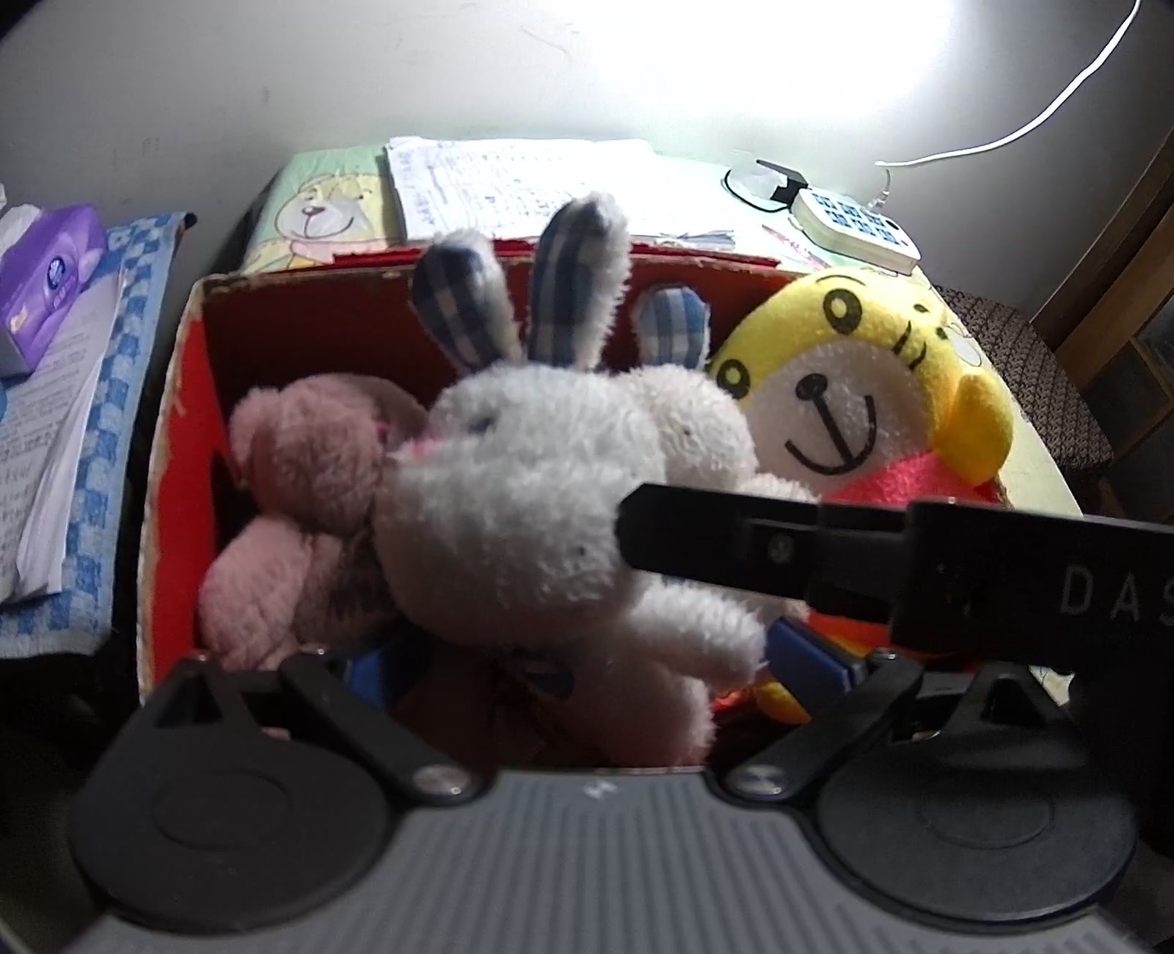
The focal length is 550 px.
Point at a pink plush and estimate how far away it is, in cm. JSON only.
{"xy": [299, 577], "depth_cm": 12.7}
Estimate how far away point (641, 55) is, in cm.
44.2
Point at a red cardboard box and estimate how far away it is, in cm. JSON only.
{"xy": [271, 329], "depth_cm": 15.2}
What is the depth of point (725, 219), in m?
0.505
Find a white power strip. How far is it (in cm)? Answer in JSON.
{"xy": [837, 223], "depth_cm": 52.2}
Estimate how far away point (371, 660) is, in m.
0.101
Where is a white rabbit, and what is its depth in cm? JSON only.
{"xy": [495, 514], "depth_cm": 10.3}
